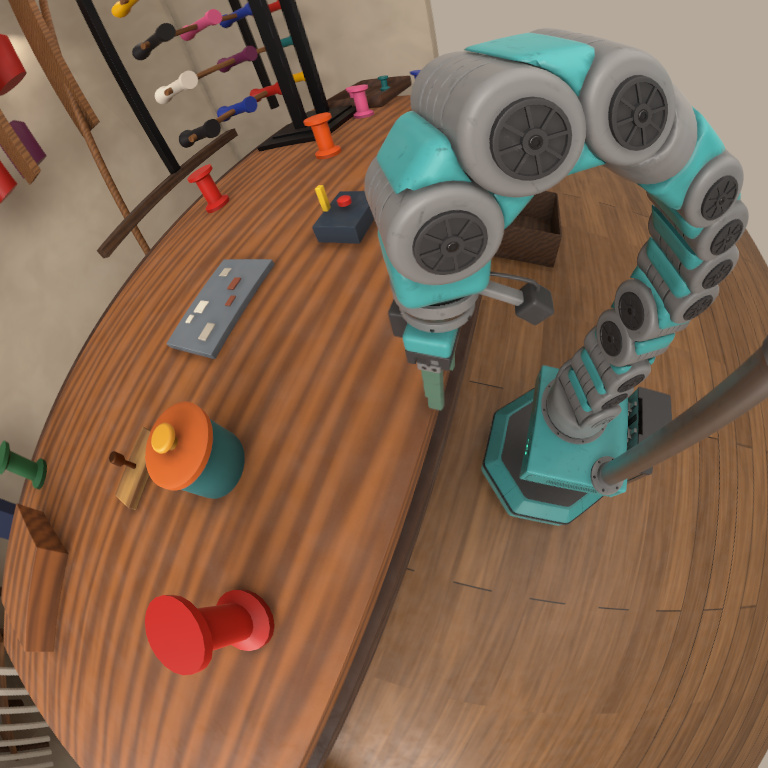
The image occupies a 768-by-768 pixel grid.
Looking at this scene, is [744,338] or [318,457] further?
[744,338]

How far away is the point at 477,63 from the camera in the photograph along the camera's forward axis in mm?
97

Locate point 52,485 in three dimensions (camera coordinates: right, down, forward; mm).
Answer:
(-756, 232, 448)

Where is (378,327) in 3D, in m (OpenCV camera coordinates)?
(-0.008, -0.080, 0.461)

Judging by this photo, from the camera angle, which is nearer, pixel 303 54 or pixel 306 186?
pixel 306 186

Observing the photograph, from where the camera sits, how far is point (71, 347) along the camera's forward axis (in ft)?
5.307

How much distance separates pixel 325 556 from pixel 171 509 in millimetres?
250

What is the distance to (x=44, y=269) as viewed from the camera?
4.121 ft

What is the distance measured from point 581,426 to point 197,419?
67.8cm

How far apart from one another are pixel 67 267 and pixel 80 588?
91.42 inches

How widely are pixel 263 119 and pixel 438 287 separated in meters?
3.226

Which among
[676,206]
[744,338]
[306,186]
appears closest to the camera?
[676,206]

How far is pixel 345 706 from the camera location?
27.7 centimetres

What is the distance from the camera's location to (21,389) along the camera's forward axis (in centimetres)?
124.6

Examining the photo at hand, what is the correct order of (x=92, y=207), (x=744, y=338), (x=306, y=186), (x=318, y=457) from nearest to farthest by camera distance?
(x=318, y=457) < (x=306, y=186) < (x=744, y=338) < (x=92, y=207)

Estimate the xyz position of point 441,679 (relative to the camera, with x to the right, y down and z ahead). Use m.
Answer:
(0.196, 1.010, 0.789)

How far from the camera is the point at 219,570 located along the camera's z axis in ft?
1.099

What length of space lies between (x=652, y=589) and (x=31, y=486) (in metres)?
1.995

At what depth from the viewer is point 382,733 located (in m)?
0.699

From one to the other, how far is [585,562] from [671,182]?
3.910ft

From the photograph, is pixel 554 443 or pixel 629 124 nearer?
pixel 629 124

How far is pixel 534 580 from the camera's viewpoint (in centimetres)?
90.2

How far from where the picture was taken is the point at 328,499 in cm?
36.0
